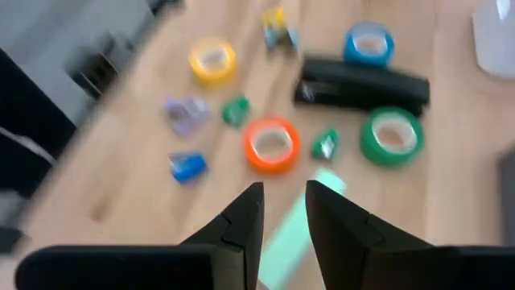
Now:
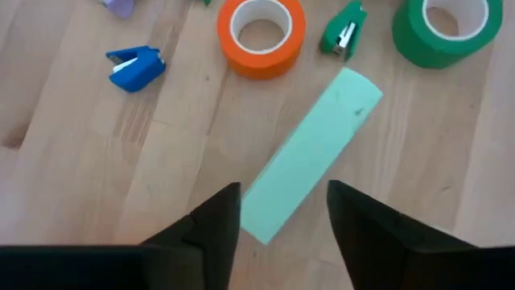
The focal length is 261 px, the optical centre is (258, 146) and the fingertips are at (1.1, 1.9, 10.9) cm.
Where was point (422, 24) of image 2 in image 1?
[375, 142]
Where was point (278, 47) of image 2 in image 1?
[283, 156]
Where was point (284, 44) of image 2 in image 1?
[287, 155]
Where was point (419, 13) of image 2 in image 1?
[371, 135]
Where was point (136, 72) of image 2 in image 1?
[190, 171]
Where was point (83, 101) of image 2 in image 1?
[149, 189]
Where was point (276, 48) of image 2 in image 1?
[282, 157]
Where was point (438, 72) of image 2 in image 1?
[393, 170]
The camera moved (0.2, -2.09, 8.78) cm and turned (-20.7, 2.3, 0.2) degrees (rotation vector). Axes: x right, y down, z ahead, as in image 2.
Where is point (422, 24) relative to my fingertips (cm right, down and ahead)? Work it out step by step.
Match in image 1: (375, 142)
Lens distortion: small
Corrected for the turn = (375, 142) rotated by (20.7, -2.3, -0.2) degrees = (371, 43)
Parallax in x = 371 - 422 = -51 px
Pixels from centre = 371 - 258 = 113 px
Depth = (focal length × move right - pixels from centre × move ahead) / parallax = (261 × 0.2 - 113 × 8.78) / (-51) = (52.2 - 992.14) / (-51) = -939.94 / (-51) = 18.4 cm
Right of the camera ≈ 11.8 cm
Down from the camera ≈ -8.7 cm
Offset = (right, down, depth) - fingertips = (11.8, -8.7, 18.4) - (1.1, 1.9, 10.9) = (10.7, -10.6, 7.5) cm
Would the fingertips close on that exact spot? no
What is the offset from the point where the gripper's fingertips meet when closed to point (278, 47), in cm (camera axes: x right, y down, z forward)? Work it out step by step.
Match in image 1: (283, 156)
Lens distortion: small
Corrected for the turn = (283, 156) rotated by (20.7, -2.3, -0.2) degrees = (273, 59)
Parallax in y = 59 - 47 = 12 px
Pixels from centre = 59 - 146 = -87 px
Depth = (focal length × move down - pixels from centre × move ahead) / parallax = (261 × (-2.09) - (-87) × 8.78) / 12 = (-545.49 - (-763.86)) / 12 = 218.37 / 12 = 18.2 cm
Right of the camera = (x - centre x) × depth / focal length = (278 - 258) × 18.2 / 261 = 1.4 cm
Down from the camera = (y - centre y) × depth / focal length = (47 - 146) × 18.2 / 261 = -6.9 cm
Offset = (right, down, depth) - fingertips = (1.4, -6.9, 18.2) - (1.1, 1.9, 10.9) = (0.3, -8.8, 7.3) cm
Would the fingertips close on that exact spot? no
